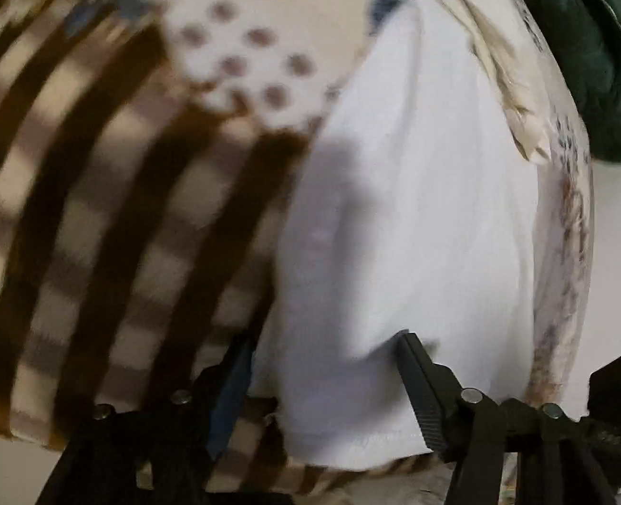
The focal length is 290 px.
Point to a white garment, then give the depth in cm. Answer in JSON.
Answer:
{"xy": [408, 232], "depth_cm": 11.7}

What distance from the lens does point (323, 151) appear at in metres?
0.103

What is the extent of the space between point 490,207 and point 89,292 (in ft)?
0.652

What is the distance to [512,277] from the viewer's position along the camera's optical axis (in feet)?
0.565

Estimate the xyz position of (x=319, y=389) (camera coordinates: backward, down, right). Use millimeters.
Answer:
(-105, 53, 3)

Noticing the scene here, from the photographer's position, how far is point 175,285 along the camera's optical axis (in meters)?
0.083

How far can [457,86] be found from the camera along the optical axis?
13.2 cm

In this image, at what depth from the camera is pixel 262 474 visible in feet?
0.347

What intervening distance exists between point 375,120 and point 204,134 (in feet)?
0.219

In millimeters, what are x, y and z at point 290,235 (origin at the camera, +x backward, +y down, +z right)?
(-100, -6, -7)

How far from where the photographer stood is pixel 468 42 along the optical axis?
13.5cm

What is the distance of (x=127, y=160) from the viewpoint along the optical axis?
0.072 metres

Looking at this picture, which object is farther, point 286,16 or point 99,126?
point 286,16

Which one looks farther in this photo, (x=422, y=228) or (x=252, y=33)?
(x=422, y=228)

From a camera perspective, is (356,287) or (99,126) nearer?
(99,126)

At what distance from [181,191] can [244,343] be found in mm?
53

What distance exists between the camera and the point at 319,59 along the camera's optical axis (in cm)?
10.1

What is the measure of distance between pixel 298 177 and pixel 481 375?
6.95 inches

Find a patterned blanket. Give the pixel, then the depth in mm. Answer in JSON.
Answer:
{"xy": [85, 222], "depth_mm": 67}
